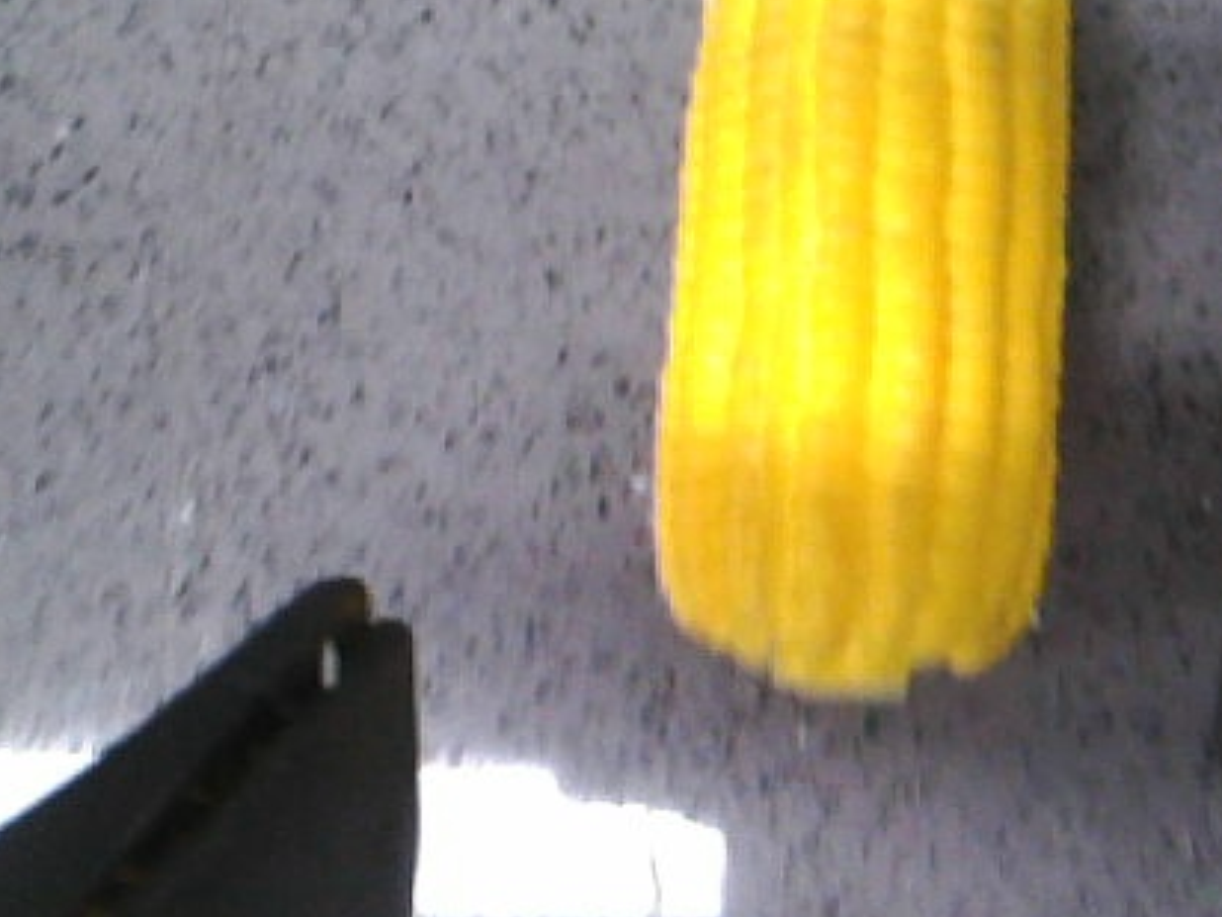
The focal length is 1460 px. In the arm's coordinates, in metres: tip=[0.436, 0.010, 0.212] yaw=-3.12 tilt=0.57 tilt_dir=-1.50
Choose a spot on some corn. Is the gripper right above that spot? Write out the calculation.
Corn: pixel (855, 488)
Going straight down, the gripper lands at: (834, 647)
Error right in the picture ≈ 0.003 m
Error up in the picture ≈ 0.018 m
Picture right, in the arm's axes = (cos(yaw), sin(yaw)) = (cos(-3.12), sin(-3.12)) = (-1.000, -0.022)
Picture up, in the arm's axes = (-sin(yaw), cos(yaw)) = (0.022, -1.000)
Move = error right * picture right + error up * picture up = 0.003 * (-1.000, -0.022) + 0.018 * (0.022, -1.000) = (-0.003, -0.018) m
Goal = tip + move = (0.436, 0.010) + (-0.003, -0.018) = (0.433, -0.008) m
Distance to move = sqrt((-0.003)^2 + (-0.018)^2) = 0.018 m
Lined up (within 0.02 m)? 0.018 < 0.02, so yes
